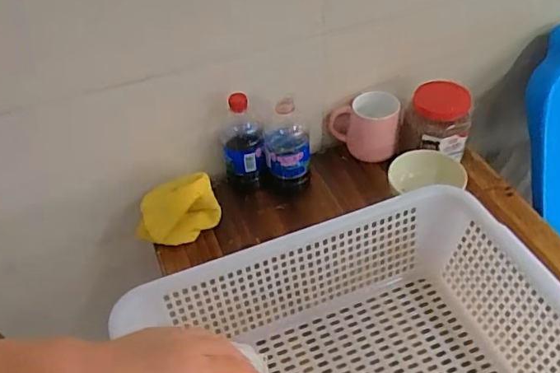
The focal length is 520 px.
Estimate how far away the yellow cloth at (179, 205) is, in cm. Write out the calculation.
Endpoints: (140, 209), (221, 209)
Real size ≈ 12.5 cm
Apparent size = 221 - 140 = 81 px
Distance from the camera = focal length * real size / apparent size = 520 * 12.5 / 81 = 80.2 cm
